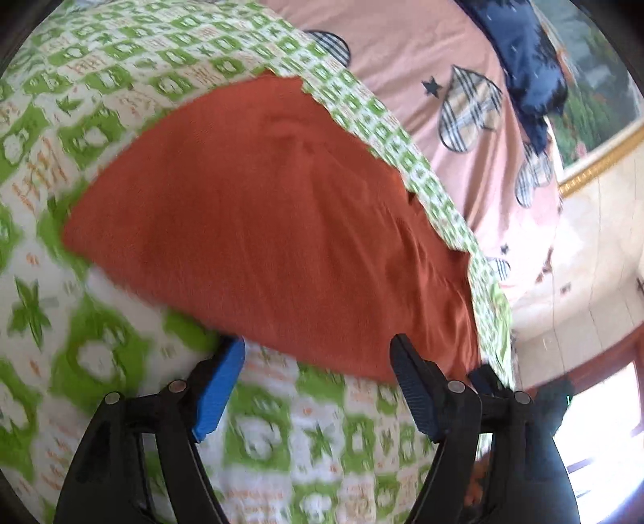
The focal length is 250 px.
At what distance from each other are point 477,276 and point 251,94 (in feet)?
2.277

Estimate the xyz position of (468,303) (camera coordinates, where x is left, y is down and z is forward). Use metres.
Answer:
(-0.271, 0.059, 0.379)

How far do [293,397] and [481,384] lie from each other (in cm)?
25.2

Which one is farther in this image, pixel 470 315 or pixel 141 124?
pixel 470 315

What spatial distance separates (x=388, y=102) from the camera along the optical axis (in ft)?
1.348

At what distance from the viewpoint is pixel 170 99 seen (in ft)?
0.434

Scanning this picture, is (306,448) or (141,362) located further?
(306,448)

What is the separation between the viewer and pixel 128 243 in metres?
0.085

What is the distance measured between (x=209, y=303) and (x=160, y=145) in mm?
94

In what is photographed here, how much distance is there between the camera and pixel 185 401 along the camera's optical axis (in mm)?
66

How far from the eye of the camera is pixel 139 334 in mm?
81

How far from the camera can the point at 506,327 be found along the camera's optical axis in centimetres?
68.3

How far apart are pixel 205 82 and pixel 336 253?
204 millimetres

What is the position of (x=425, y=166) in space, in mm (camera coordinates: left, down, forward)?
(-235, -224, 466)

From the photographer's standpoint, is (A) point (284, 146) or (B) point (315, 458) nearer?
(B) point (315, 458)

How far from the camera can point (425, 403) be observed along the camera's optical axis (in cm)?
7.0

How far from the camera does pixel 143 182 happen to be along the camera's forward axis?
0.096 meters
